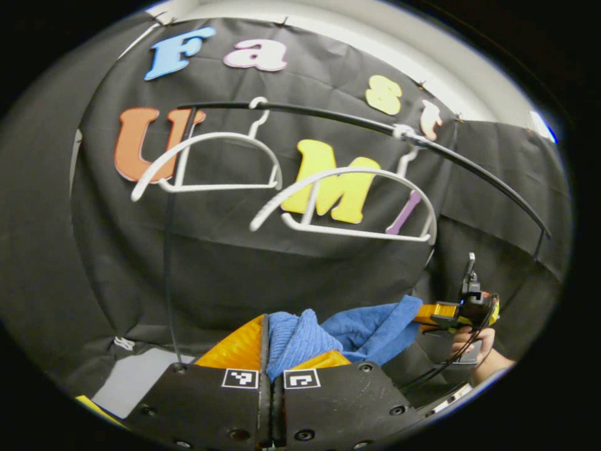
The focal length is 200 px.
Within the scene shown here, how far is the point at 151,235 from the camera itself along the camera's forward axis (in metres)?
0.55

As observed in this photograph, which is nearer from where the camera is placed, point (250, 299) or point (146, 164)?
point (146, 164)

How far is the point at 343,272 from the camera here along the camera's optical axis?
832 millimetres

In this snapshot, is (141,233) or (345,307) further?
(345,307)

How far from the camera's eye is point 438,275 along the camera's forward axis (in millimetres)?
877

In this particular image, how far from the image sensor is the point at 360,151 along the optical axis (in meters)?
0.67

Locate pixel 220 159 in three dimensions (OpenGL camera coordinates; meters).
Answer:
(-0.236, 0.228, -0.535)

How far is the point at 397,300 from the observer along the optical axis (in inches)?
38.52

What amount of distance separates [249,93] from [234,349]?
0.71 metres

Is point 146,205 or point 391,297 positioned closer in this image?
point 146,205

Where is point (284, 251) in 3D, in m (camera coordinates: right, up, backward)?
(-0.058, -0.109, -0.727)

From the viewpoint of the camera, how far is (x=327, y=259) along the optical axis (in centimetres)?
78.3

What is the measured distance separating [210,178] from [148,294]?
0.64 m

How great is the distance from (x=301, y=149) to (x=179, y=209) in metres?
0.45

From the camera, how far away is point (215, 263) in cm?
65.1

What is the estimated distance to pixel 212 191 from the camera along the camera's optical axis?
1.840ft

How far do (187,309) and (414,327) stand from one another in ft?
2.72

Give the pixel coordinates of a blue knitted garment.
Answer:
[356,329]
